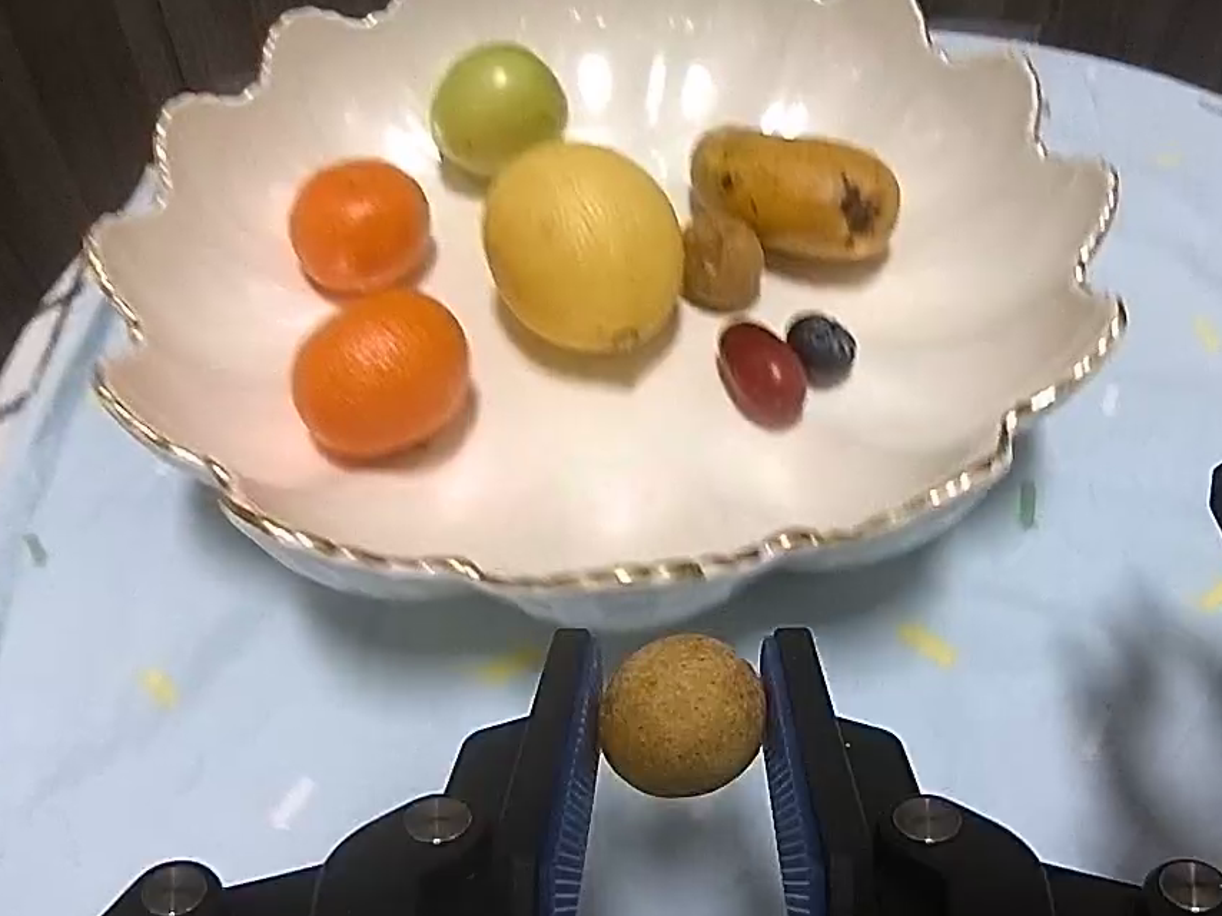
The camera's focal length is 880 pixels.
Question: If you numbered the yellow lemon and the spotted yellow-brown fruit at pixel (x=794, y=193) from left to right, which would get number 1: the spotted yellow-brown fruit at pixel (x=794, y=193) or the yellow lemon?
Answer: the yellow lemon

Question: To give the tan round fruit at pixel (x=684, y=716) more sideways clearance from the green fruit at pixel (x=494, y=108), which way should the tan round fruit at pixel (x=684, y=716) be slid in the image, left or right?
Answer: right

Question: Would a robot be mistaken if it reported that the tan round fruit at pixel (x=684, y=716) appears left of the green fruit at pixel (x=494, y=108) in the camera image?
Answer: yes

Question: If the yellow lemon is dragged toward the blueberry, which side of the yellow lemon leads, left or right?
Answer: right

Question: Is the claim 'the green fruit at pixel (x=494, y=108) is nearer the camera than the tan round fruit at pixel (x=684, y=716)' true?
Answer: no

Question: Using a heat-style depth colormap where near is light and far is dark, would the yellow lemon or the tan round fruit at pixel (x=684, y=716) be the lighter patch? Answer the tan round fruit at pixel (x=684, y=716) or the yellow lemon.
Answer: the tan round fruit

